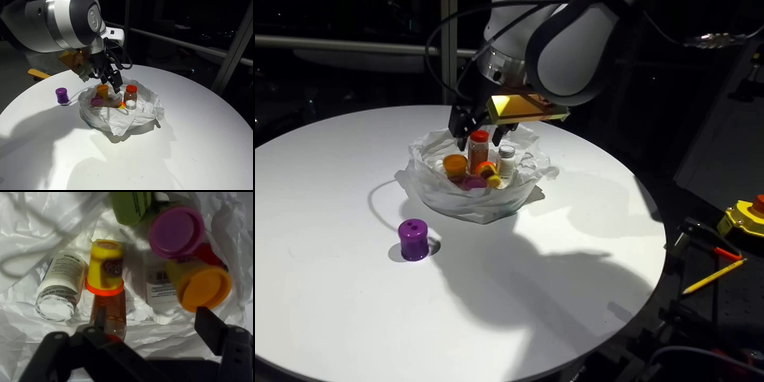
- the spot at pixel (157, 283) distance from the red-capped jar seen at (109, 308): 6.6 cm.
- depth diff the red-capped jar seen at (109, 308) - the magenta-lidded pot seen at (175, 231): 5.0 cm.
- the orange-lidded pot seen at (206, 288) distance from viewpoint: 17.8 cm.
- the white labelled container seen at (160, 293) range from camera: 25.4 cm.
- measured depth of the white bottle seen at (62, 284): 19.9 cm.
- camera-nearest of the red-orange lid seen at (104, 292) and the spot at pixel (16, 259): The spot at pixel (16, 259).
